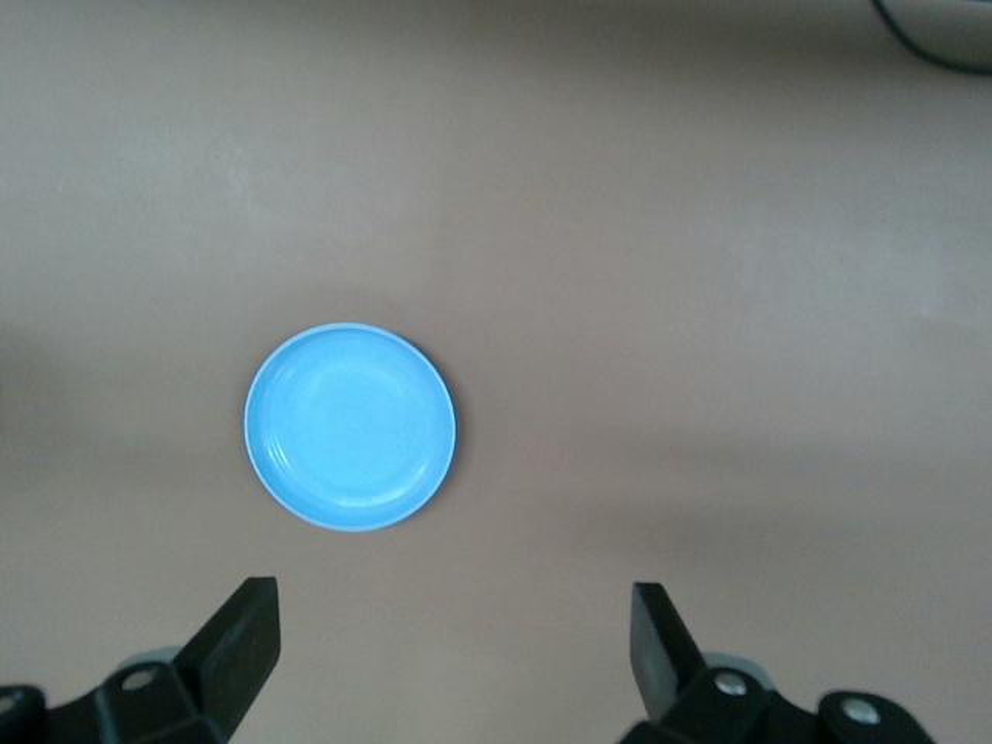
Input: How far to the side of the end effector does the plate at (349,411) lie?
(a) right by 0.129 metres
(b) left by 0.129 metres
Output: (b)
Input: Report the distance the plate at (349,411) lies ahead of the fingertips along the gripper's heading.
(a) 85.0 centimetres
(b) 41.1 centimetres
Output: (b)
